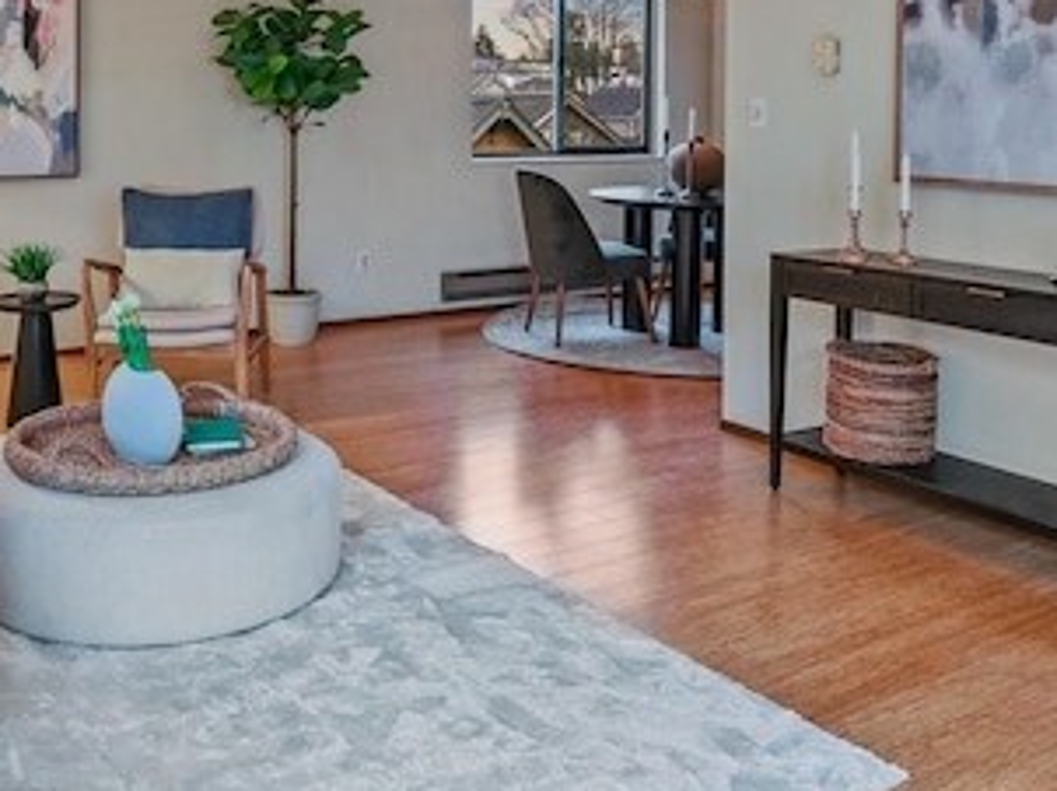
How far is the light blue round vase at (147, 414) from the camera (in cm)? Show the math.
Edges: (142, 370), (142, 467)
Physical size: about 23.4 cm
Size in the image = 467 - 370 = 97 px
Focal length: about 1380 px
Depth = focal length * physical size / size in the image = 1380 * 23.4 / 97 = 332.9 cm
